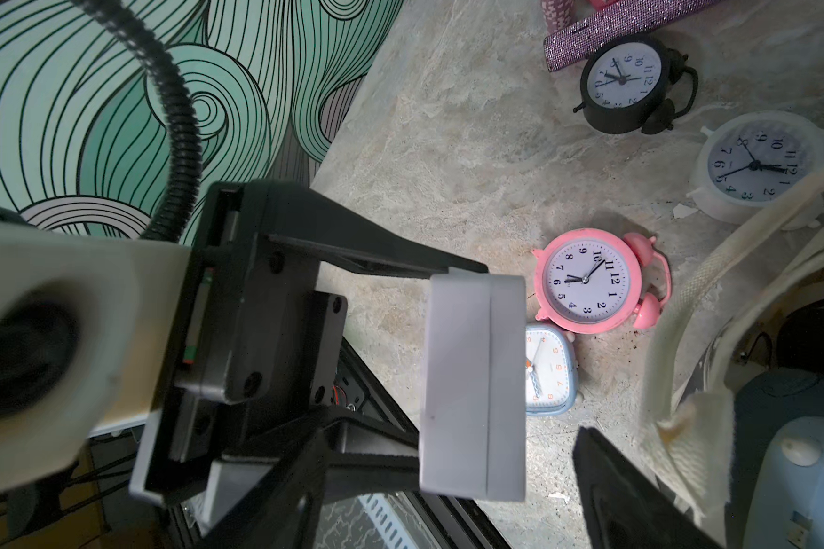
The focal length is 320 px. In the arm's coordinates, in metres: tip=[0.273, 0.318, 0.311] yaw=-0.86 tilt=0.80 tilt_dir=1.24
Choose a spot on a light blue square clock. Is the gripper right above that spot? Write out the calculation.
Light blue square clock: at (550, 368)
Spot straight below the gripper: (446, 446)
Offset right in the image ~ -0.020 m (measured in the arm's xy plane; from this camera angle, the point appears right of the landing spot)
Offset up in the image ~ -0.001 m
Image right, in the arm's axes = (cos(yaw), sin(yaw)) = (cos(-0.86), sin(-0.86)) = (0.652, -0.758)
Image up, in the arm's axes = (-sin(yaw), cos(yaw)) = (0.758, 0.652)
Move = offset right * image right + offset up * image up = -0.020 * (0.652, -0.758) + (-0.001) * (0.758, 0.652) = (-0.014, 0.015) m
New position = tip + move = (0.273, 0.318) + (-0.014, 0.015) = (0.259, 0.333) m
Distance to move = sqrt((-0.014)**2 + 0.015**2) = 0.021 m
Lined up (within 0.02 m)? 0.021 >= 0.02, so no
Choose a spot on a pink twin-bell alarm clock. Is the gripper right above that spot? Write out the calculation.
Pink twin-bell alarm clock: at (590, 280)
Spot straight below the gripper: (446, 446)
Offset right in the image ~ 0.030 m
Offset up in the image ~ 0.088 m
Image right, in the arm's axes = (cos(yaw), sin(yaw)) = (cos(-0.86), sin(-0.86)) = (0.652, -0.758)
Image up, in the arm's axes = (-sin(yaw), cos(yaw)) = (0.758, 0.652)
Move = offset right * image right + offset up * image up = 0.030 * (0.652, -0.758) + 0.088 * (0.758, 0.652) = (0.086, 0.035) m
New position = tip + move = (0.273, 0.318) + (0.086, 0.035) = (0.359, 0.353) m
Distance to move = sqrt(0.086**2 + 0.035**2) = 0.093 m
Lined up (within 0.02 m)? 0.093 >= 0.02, so no
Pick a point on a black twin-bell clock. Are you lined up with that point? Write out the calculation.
Black twin-bell clock: at (620, 82)
Spot straight below the gripper: (446, 446)
Offset right in the image ~ 0.076 m
Offset up in the image ~ 0.287 m
Image right, in the arm's axes = (cos(yaw), sin(yaw)) = (cos(-0.86), sin(-0.86)) = (0.652, -0.758)
Image up, in the arm's axes = (-sin(yaw), cos(yaw)) = (0.758, 0.652)
Move = offset right * image right + offset up * image up = 0.076 * (0.652, -0.758) + 0.287 * (0.758, 0.652) = (0.267, 0.130) m
New position = tip + move = (0.273, 0.318) + (0.267, 0.130) = (0.540, 0.448) m
Distance to move = sqrt(0.267**2 + 0.130**2) = 0.297 m
Lined up (within 0.02 m)? 0.297 >= 0.02, so no
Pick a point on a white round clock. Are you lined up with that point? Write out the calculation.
White round clock: at (756, 167)
Spot straight below the gripper: (446, 446)
Offset right in the image ~ 0.173 m
Offset up in the image ~ 0.170 m
Image right, in the arm's axes = (cos(yaw), sin(yaw)) = (cos(-0.86), sin(-0.86)) = (0.652, -0.758)
Image up, in the arm's axes = (-sin(yaw), cos(yaw)) = (0.758, 0.652)
Move = offset right * image right + offset up * image up = 0.173 * (0.652, -0.758) + 0.170 * (0.758, 0.652) = (0.242, -0.020) m
New position = tip + move = (0.273, 0.318) + (0.242, -0.020) = (0.515, 0.298) m
Distance to move = sqrt(0.242**2 + (-0.020)**2) = 0.243 m
Lined up (within 0.02 m)? 0.243 >= 0.02, so no
